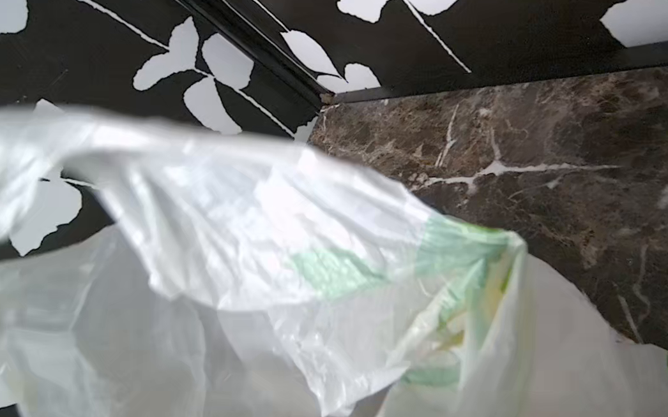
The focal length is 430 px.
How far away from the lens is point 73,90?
55.5cm

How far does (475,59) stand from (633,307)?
0.972 feet

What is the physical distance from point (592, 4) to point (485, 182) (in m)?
0.16

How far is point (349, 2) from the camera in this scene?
47.7cm

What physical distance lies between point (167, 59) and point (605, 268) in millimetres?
572

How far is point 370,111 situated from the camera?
56.7cm

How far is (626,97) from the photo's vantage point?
304 millimetres

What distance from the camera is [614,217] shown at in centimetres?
27.8

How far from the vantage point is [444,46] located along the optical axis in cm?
46.6

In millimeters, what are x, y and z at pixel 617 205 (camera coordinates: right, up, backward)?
(196, 2, -279)

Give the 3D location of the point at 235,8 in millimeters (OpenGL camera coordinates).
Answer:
(-133, 257, -609)

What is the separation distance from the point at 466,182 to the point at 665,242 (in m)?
0.17

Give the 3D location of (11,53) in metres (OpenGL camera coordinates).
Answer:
(-0.362, 0.164, -0.521)

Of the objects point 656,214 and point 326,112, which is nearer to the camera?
point 656,214

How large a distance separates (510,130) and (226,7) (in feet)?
1.43

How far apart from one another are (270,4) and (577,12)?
36.7cm

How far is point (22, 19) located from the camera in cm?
52.2

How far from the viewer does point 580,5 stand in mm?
334

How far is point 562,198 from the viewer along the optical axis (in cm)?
31.2
